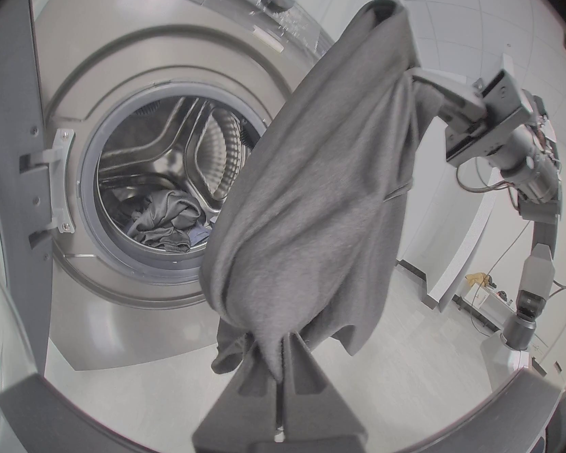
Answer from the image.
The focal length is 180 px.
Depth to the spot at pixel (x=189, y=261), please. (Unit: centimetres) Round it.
33 centimetres
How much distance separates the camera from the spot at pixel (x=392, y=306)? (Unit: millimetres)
1111 millimetres
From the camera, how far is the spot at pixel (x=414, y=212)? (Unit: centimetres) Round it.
203 centimetres
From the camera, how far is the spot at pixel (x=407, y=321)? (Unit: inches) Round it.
39 inches
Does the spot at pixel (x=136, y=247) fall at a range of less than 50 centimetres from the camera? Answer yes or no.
yes
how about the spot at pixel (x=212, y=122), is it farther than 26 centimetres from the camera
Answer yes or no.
yes
